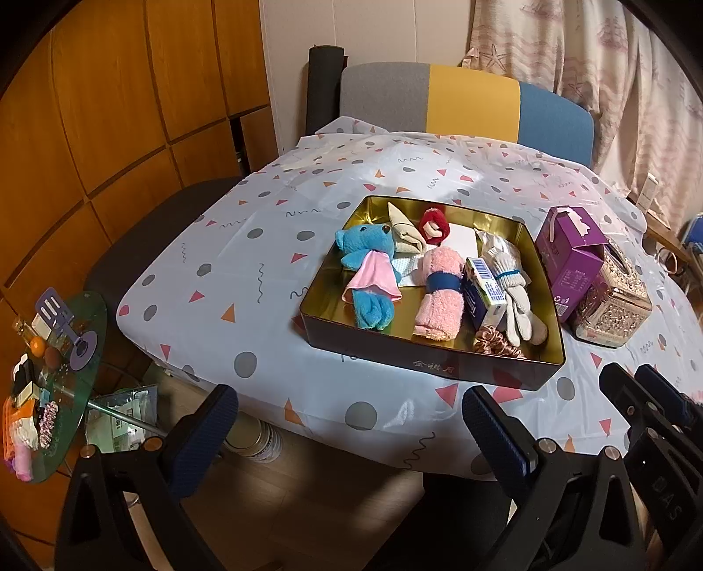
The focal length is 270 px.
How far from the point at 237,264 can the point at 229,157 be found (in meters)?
0.997

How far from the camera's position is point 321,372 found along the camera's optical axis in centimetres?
28.0

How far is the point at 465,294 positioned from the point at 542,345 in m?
0.118

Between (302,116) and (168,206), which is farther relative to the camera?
(302,116)

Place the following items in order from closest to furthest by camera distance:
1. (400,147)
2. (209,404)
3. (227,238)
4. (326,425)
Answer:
(209,404) < (326,425) < (227,238) < (400,147)

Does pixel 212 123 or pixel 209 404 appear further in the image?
pixel 212 123

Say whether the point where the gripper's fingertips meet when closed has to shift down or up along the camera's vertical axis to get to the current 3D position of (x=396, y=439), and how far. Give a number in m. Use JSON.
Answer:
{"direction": "down", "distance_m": 0.093}

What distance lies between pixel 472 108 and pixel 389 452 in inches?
45.88

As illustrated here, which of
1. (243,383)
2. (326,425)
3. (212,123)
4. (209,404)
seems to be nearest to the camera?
(209,404)

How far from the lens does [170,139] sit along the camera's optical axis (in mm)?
710

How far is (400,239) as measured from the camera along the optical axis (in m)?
0.359

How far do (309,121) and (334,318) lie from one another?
121.8 cm

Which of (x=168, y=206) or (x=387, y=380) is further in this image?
(x=168, y=206)

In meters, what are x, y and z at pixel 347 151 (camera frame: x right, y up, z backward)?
(-0.004, 0.490, -0.750)

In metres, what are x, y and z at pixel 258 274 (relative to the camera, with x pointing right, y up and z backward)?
(-0.139, 0.050, -0.395)

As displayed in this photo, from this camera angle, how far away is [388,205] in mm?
404

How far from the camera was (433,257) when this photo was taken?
31.9cm

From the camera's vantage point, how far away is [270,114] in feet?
4.042

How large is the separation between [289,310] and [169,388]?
0.845 metres

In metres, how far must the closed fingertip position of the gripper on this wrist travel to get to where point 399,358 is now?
0.142

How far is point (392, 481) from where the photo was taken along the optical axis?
647mm

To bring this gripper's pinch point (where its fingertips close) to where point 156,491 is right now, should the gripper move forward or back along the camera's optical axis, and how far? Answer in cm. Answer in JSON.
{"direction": "back", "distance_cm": 8.7}

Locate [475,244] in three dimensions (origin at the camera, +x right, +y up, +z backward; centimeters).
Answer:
(19.5, 9.6, -37.7)

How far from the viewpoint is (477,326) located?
0.929 ft

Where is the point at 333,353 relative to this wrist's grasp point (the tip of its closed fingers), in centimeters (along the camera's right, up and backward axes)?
(-1.7, -1.6, -16.2)

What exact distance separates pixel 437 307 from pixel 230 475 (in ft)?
2.576

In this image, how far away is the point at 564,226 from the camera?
0.247 m
